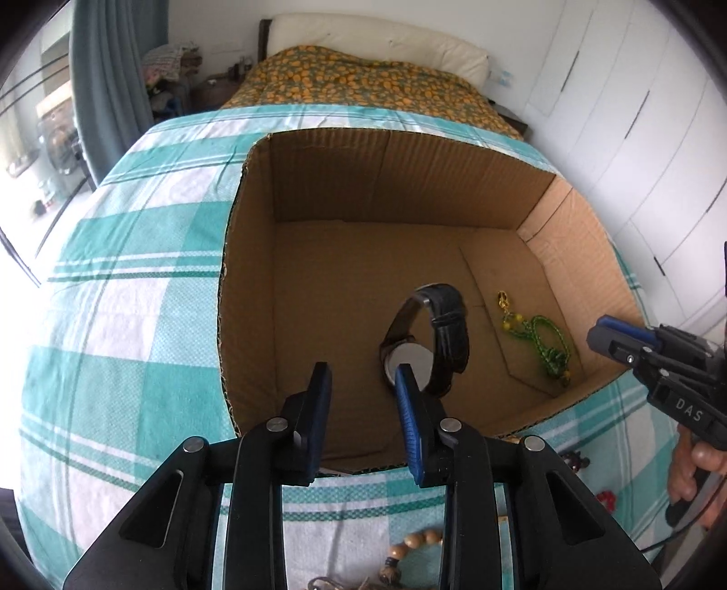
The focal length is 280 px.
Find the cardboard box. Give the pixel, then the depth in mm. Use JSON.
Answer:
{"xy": [255, 254], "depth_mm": 161}

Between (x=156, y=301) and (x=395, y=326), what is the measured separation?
191mm

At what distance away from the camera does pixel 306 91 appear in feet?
4.08

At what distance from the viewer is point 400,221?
25.9cm

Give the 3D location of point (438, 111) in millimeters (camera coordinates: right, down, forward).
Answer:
(450, -1094, 1313)

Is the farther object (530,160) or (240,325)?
(530,160)

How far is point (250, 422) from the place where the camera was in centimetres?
9.8

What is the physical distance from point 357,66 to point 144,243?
6.141ft

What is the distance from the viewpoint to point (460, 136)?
17.41 inches

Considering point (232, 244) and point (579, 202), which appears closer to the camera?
point (232, 244)

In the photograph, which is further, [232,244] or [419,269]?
[419,269]

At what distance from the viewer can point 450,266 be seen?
9.55 inches

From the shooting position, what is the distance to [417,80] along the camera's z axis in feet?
4.75

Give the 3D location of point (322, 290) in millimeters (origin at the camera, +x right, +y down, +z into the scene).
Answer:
(-28, -8, 208)

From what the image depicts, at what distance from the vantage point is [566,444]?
16.8cm

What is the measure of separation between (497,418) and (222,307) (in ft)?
0.62

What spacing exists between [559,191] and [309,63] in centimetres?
181.7

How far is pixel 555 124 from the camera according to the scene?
162.9 centimetres
